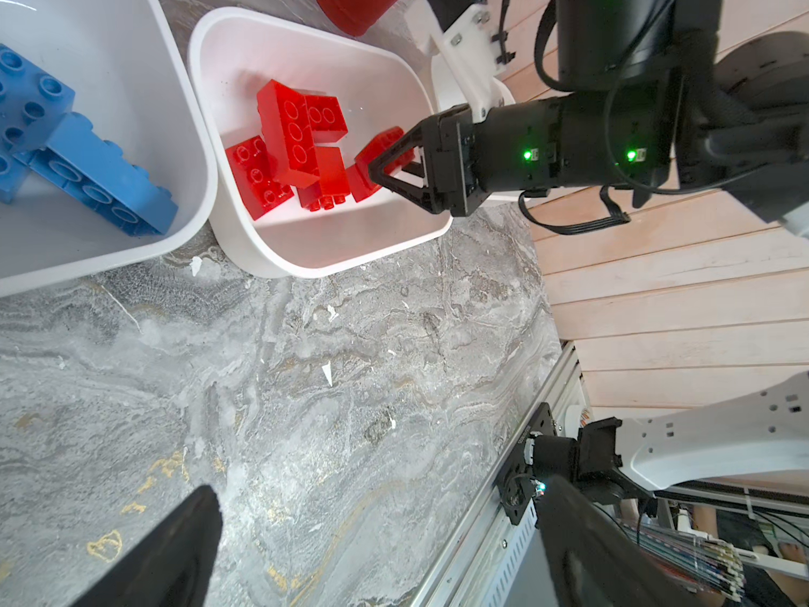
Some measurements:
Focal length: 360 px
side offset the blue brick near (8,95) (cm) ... left: 18.0
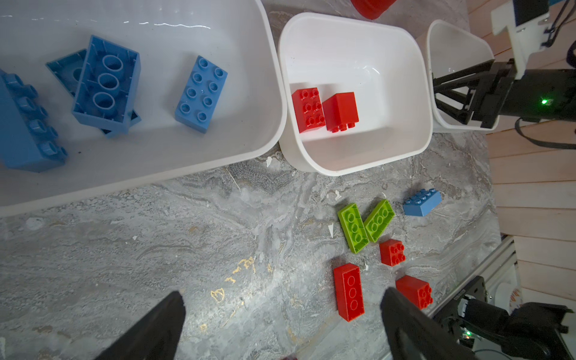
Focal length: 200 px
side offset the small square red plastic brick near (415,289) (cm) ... right: 21.1
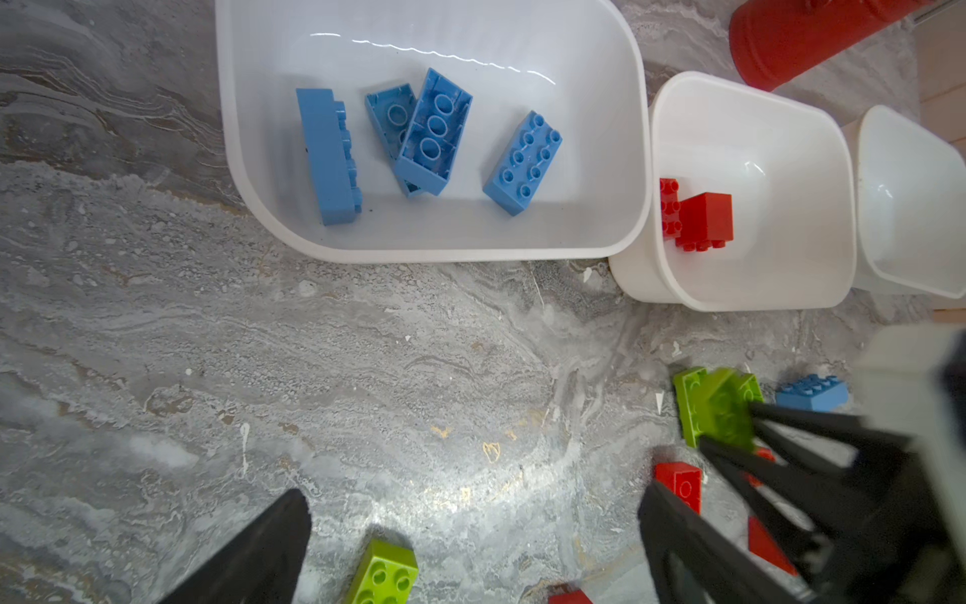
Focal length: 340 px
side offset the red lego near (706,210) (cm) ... right: 19.7
